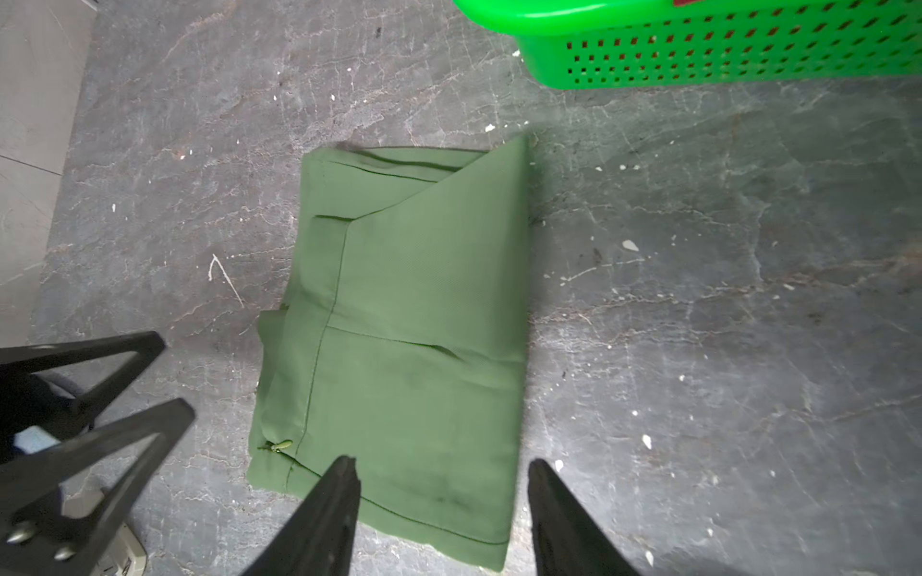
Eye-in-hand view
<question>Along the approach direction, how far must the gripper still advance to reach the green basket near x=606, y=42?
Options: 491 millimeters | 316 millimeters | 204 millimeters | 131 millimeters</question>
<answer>131 millimeters</answer>
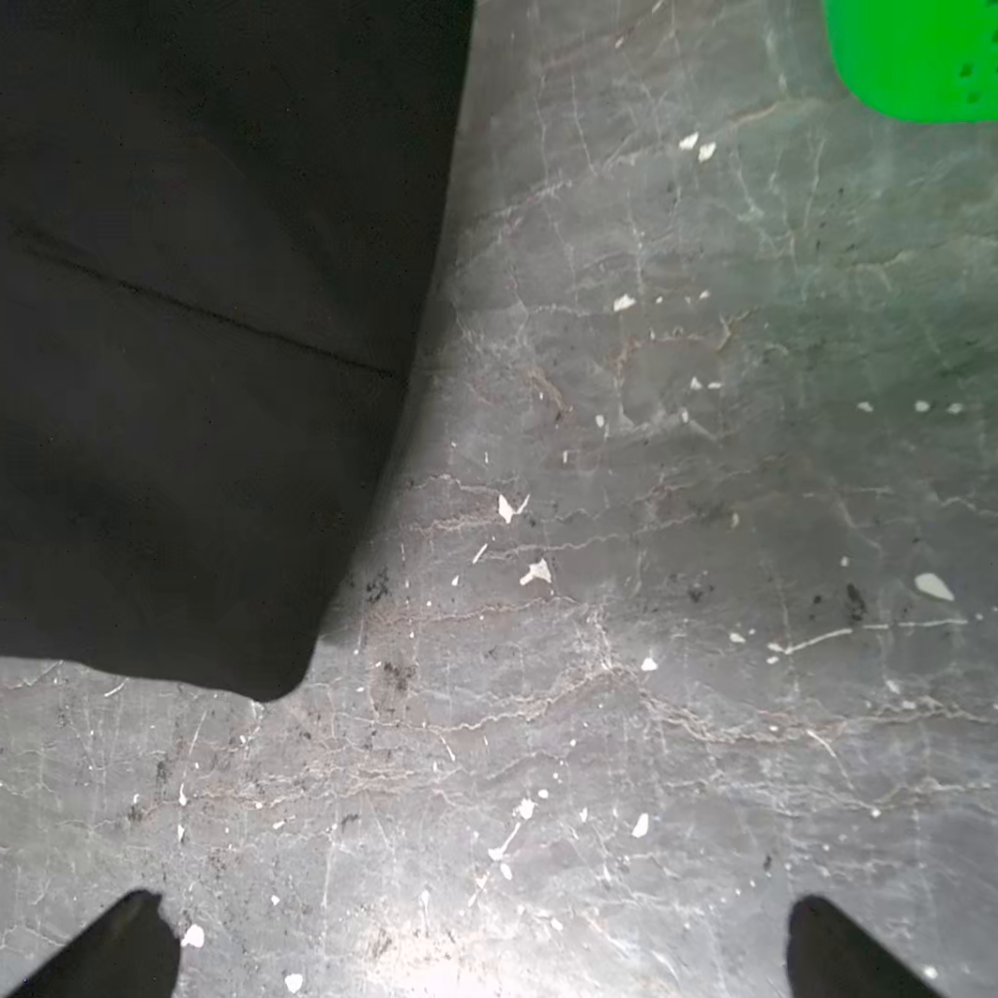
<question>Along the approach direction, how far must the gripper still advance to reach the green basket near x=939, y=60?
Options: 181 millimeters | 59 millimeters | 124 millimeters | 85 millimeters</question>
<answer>124 millimeters</answer>
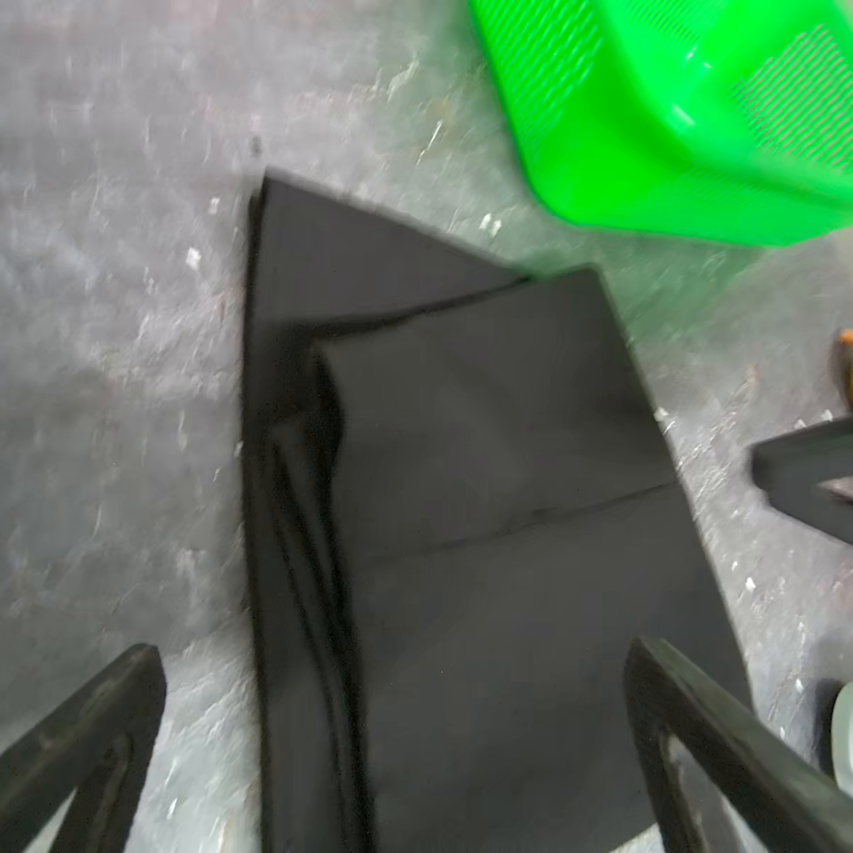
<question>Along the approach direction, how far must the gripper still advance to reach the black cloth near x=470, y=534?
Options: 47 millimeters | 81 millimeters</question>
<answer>81 millimeters</answer>
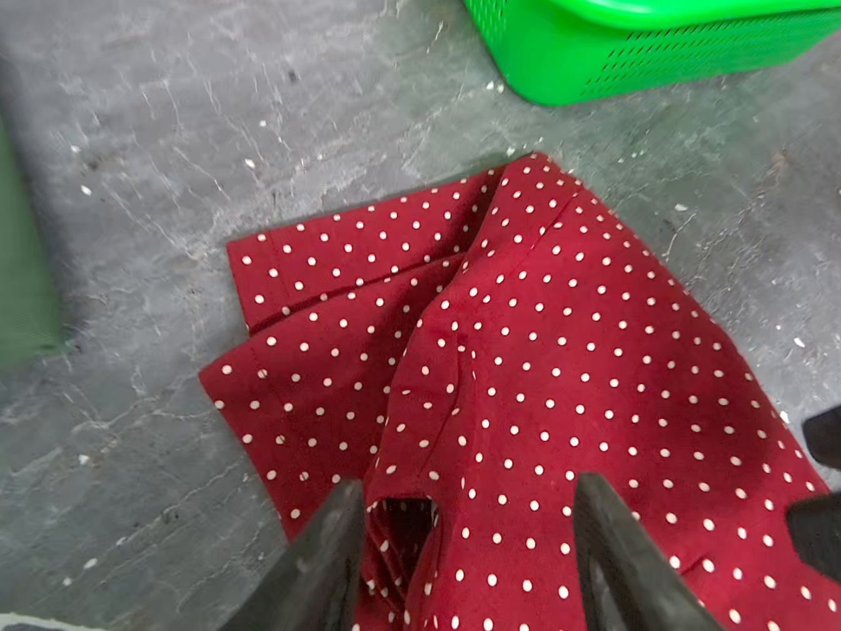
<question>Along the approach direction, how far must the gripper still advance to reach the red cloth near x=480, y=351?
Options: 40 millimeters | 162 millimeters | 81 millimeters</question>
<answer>81 millimeters</answer>
